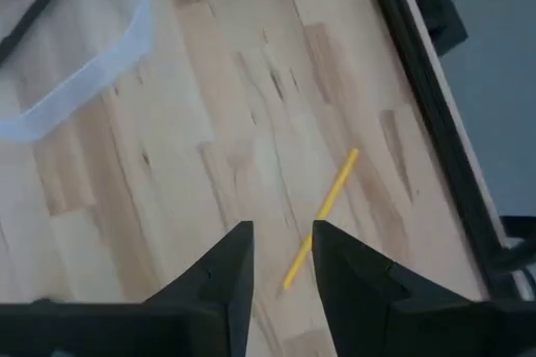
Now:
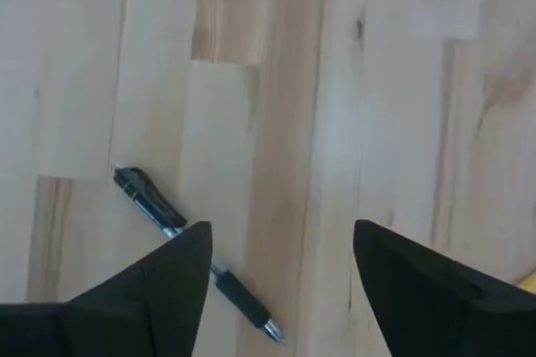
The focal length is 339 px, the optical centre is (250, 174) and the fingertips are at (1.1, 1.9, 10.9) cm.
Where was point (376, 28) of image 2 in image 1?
[156, 155]
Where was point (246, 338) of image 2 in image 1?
out of view
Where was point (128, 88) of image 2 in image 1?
[17, 251]
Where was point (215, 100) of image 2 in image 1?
[75, 236]
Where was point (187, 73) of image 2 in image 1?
[51, 227]
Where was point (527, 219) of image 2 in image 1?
[282, 227]
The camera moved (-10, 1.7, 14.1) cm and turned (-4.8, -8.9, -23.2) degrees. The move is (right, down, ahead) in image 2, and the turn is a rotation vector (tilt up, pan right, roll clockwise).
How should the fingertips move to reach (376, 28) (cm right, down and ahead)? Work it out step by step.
In image 1: (156, 155)
Lens distortion: small
Without the rotation = (156, 155) rotated by (4.8, 8.9, 23.2) degrees = (229, 103)
Disparity in x = 229 - 376 = -147 px
Pixels from centre = 229 - 250 = -21 px
Depth = (focal length · move right - pixels from centre · move ahead) / disparity = (339 · (-10) - (-21) · 14.1) / (-147) = (-3390 - (-296.1)) / (-147) = -3093.9 / (-147) = 21.0 cm
Right of the camera ≈ 7.9 cm
Down from the camera ≈ -9.2 cm
Offset = (right, down, depth) - fingertips = (7.9, -9.2, 21.0) - (1.1, 1.9, 10.9) = (6.8, -11.1, 10.1) cm
Between the fingers? no
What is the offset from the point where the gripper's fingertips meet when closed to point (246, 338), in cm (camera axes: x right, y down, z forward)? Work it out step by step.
In image 1: out of view, so can't triangulate
Estimated depth ≈ 20.0 cm
Right of the camera = (x - centre x) · depth / focal length = (246 - 250) · 20.0 / 339 = -0.2 cm
Down from the camera = (y - centre y) · depth / focal length = (338 - 174) · 20.0 / 339 = 9.7 cm
Offset = (right, down, depth) - fingertips = (-0.2, 9.7, 20.0) - (1.1, 1.9, 10.9) = (-1.3, 7.8, 9.1) cm
Between the fingers? no
